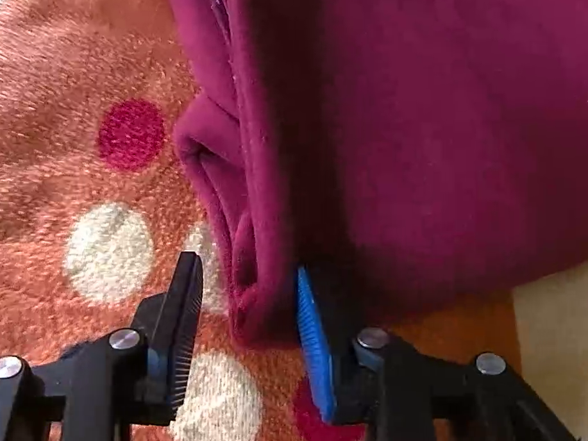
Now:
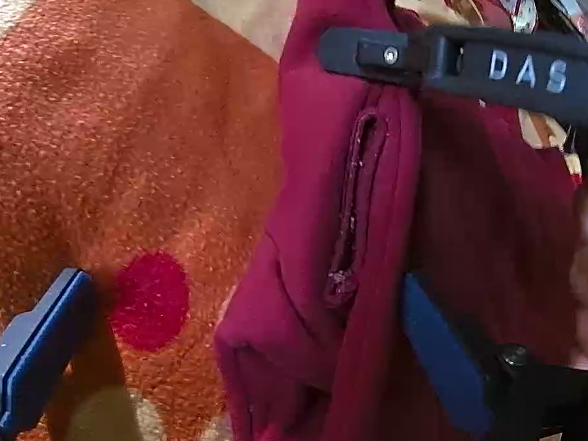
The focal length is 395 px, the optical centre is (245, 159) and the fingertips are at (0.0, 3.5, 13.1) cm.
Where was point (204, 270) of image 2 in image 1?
[175, 105]
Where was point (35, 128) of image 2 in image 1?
[25, 48]
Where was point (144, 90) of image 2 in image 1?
[101, 2]
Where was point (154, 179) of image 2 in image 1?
[121, 52]
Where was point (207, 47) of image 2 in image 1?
out of view
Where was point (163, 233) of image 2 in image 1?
[134, 85]
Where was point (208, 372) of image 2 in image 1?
[187, 182]
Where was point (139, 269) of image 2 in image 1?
[120, 112]
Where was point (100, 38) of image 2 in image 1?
out of view
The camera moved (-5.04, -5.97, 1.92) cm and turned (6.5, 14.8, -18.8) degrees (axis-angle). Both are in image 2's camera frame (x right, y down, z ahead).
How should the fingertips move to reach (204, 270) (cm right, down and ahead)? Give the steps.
In image 1: (175, 105)
Lens distortion: small
Corrected for the turn = (175, 105) rotated by (-6.5, -14.8, 18.8) degrees = (82, 109)
Parallax in y = 109 − 270 = -161 px
Pixels from centre = 109 − 159 = -50 px
Depth = (focal length × move down − pixels from centre × move ahead) ÷ parallax = (395 × (-5.97) − (-50) × 1.92) ÷ (-161) = (-2358.15 − (-96)) ÷ (-161) = -2262.15 ÷ (-161) = 14.1 cm
Right of the camera ≈ -1.5 cm
Down from the camera ≈ 4.1 cm
Offset = (right, down, depth) − fingertips = (-1.5, 4.1, 14.1) − (0.0, 3.5, 13.1) = (-1.5, 0.6, 1.0) cm
Would the fingertips close on that exact spot? maybe
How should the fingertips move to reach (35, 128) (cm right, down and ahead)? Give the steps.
In image 1: (25, 48)
Lens distortion: too large to triangulate
Depth by eye ≈ 11.3 cm
Right of the camera ≈ -6.7 cm
Down from the camera ≈ -1.0 cm
Offset = (right, down, depth) − fingertips = (-6.7, -1.0, 11.3) − (0.0, 3.5, 13.1) = (-6.7, -4.5, -1.8) cm
Would the fingertips close on that exact spot? no
